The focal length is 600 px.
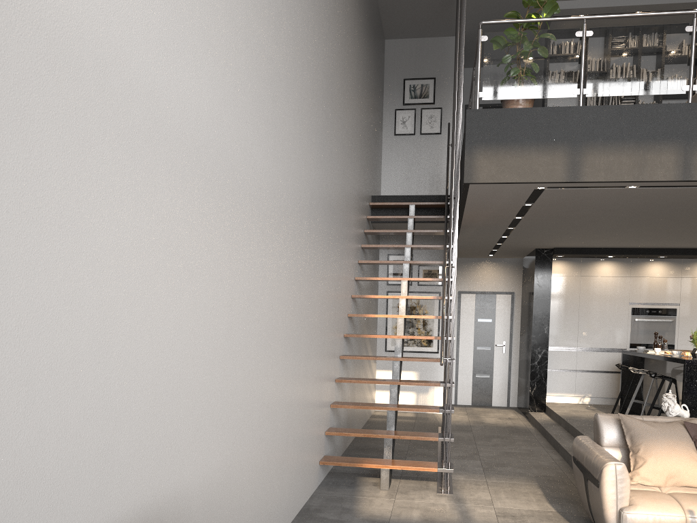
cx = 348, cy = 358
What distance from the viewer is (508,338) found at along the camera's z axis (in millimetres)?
10619

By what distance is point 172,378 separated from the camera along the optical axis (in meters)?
2.33

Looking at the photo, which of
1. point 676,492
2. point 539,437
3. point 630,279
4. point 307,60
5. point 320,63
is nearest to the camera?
point 676,492

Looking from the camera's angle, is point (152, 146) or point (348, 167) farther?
point (348, 167)

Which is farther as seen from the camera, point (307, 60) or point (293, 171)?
point (307, 60)

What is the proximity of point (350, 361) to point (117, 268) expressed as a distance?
5.10 meters

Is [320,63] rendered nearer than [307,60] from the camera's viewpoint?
No

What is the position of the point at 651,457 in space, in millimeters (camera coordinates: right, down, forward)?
(2098, 684, 4132)

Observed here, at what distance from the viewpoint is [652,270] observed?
30.2 ft

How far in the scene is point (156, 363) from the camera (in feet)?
7.21

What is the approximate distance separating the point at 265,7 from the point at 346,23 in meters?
2.94

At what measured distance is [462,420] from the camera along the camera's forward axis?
357 inches

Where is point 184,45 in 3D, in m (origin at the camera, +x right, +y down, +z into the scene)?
(-0.64, -1.23, 2.34)

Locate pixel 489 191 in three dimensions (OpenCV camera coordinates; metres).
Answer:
(1.25, -1.48, 5.25)

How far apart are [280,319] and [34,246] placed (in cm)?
237

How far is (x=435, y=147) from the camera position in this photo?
947cm

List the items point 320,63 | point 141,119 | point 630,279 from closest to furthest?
1. point 141,119
2. point 320,63
3. point 630,279

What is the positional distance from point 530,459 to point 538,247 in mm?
3806

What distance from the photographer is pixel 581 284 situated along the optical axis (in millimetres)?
9373

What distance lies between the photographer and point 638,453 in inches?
165

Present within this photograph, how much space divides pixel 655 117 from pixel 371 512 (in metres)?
3.83

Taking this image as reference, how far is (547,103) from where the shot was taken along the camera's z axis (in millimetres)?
8979

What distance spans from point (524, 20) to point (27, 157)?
4674 mm
